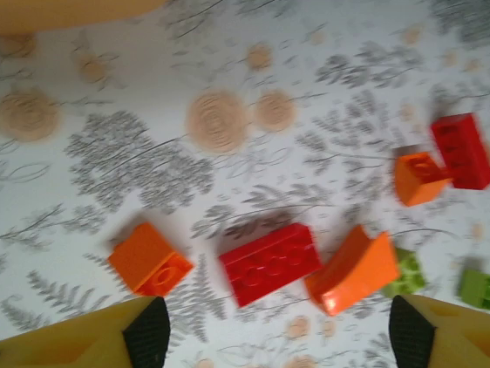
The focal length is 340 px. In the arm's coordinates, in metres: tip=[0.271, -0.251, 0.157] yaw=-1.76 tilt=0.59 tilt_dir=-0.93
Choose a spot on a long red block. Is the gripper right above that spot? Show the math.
Long red block: at (282, 256)
Spot straight below the gripper: (189, 236)
Error right in the picture ≈ 0.056 m
Error up in the picture ≈ -0.015 m
Picture right, in the arm's axes = (cos(yaw), sin(yaw)) = (cos(-1.76), sin(-1.76)) = (-0.188, -0.982)
Picture up, in the arm's axes = (-sin(yaw), cos(yaw)) = (0.982, -0.188)
Move = error right × picture right + error up × picture up = 0.056 × (-0.188, -0.982) + (-0.015) × (0.982, -0.188) = (-0.025, -0.052) m
Target = tip + move = (0.271, -0.251) + (-0.025, -0.052) = (0.246, -0.303) m
Distance to move = √((-0.025)² + (-0.052)²) = 0.058 m
Lined up (within 0.02 m)? 0.058 ≥ 0.02, so no
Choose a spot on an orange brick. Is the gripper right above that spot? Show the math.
Orange brick: at (150, 267)
Spot straight below the gripper: (189, 236)
Error right in the picture ≈ -0.027 m
Error up in the picture ≈ -0.010 m
Picture right, in the arm's axes = (cos(yaw), sin(yaw)) = (cos(-1.76), sin(-1.76)) = (-0.188, -0.982)
Picture up, in the arm's axes = (-sin(yaw), cos(yaw)) = (0.982, -0.188)
Move = error right × picture right + error up × picture up = -0.027 × (-0.188, -0.982) + (-0.010) × (0.982, -0.188) = (-0.005, 0.028) m
Target = tip + move = (0.271, -0.251) + (-0.005, 0.028) = (0.266, -0.223) m
Distance to move = √((-0.005)² + 0.028²) = 0.028 m
Lined up (within 0.02 m)? 0.028 ≥ 0.02, so no
